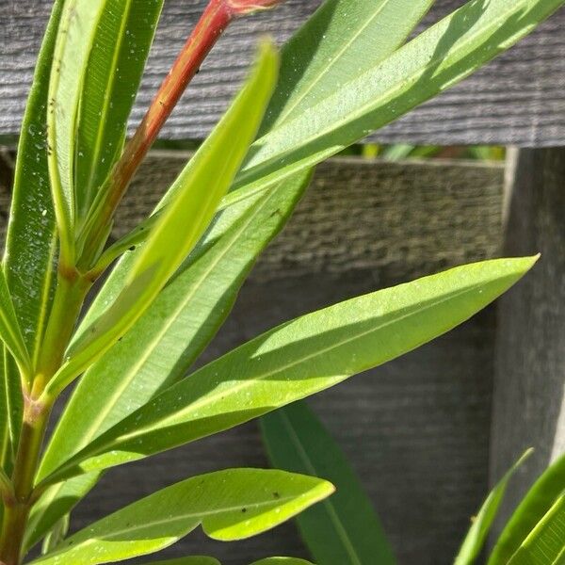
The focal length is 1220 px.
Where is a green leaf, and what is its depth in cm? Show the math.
Position in the image: (298, 363)
Opposite edges: (46, 479), (532, 261)
Apparent size = sqrt((532 - 46)^2 + (479 - 261)^2) = 533 px
Actual size: about 12.0 cm
Depth = focal length * actual size / apparent size = 1220 * 12.0 / 533 = 27.5 cm
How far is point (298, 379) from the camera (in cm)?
27.2
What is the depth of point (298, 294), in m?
0.382
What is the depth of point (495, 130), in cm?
32.1
